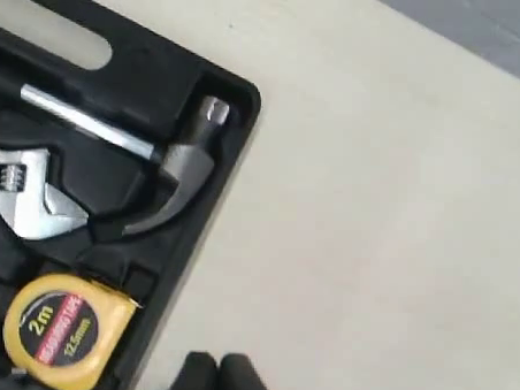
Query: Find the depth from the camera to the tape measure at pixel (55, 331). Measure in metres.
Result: 0.281 metres
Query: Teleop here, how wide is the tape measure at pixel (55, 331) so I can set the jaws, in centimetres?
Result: 5.5 centimetres
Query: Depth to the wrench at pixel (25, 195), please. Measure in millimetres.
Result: 292 millimetres
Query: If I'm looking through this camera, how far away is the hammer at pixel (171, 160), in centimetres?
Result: 30.5 centimetres
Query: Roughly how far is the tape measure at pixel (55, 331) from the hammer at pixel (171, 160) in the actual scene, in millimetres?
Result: 108 millimetres
